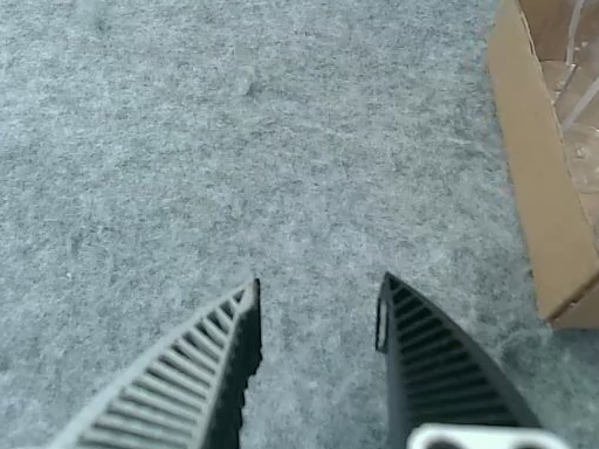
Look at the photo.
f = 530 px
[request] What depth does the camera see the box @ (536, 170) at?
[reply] 21 centimeters
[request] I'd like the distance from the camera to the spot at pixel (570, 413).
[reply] 19 centimeters
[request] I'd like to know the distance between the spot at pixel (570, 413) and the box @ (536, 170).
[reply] 9 centimeters
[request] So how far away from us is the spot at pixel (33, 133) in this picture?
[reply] 27 centimeters
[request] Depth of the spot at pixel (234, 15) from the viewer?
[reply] 31 centimeters
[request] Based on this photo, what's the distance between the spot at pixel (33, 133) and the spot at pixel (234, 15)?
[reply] 13 centimeters
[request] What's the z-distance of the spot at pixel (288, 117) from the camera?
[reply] 27 centimeters
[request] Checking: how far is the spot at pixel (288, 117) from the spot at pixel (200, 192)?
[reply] 6 centimeters
